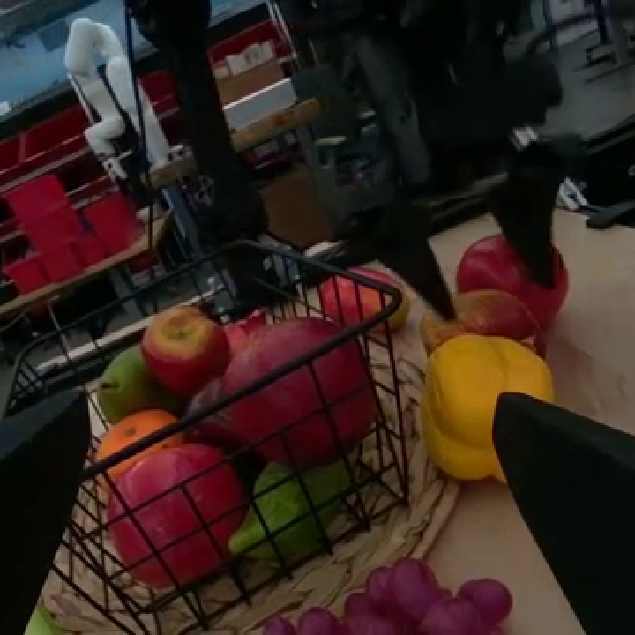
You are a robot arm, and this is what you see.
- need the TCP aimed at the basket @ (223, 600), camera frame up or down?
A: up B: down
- B: down
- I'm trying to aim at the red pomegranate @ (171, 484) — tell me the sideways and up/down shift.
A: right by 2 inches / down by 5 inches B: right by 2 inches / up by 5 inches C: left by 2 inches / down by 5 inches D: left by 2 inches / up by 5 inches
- C: left by 2 inches / down by 5 inches
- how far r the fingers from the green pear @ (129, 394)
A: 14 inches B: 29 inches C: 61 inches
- A: 14 inches
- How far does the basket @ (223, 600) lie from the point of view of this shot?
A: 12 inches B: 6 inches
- A: 12 inches
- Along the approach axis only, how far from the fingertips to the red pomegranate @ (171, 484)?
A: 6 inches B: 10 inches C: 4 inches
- A: 6 inches
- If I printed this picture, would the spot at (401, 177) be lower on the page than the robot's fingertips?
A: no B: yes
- A: no
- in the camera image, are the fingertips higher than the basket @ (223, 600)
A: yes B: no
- A: yes
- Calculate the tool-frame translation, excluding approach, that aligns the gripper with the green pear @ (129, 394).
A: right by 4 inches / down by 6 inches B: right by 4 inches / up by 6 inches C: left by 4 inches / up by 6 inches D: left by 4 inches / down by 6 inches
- D: left by 4 inches / down by 6 inches
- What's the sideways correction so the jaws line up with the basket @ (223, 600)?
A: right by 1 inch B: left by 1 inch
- B: left by 1 inch
